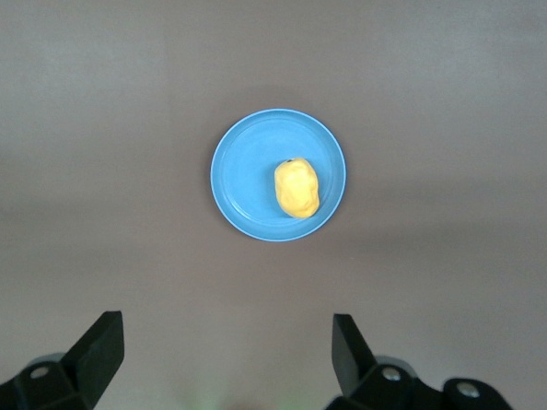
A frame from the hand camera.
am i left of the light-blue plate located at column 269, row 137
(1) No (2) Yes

(2) Yes

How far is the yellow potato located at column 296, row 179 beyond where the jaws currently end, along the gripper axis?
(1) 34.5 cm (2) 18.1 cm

(1) 34.5 cm

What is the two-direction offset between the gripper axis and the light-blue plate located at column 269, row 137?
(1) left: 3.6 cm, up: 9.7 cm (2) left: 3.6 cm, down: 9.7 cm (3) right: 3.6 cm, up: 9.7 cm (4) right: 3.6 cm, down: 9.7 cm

(3) right: 3.6 cm, up: 9.7 cm

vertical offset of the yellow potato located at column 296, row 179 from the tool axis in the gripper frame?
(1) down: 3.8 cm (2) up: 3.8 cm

(2) up: 3.8 cm

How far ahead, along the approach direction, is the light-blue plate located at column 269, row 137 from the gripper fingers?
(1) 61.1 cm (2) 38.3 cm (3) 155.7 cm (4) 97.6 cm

(2) 38.3 cm

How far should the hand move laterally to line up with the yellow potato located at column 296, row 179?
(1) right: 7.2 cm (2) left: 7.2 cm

(1) right: 7.2 cm

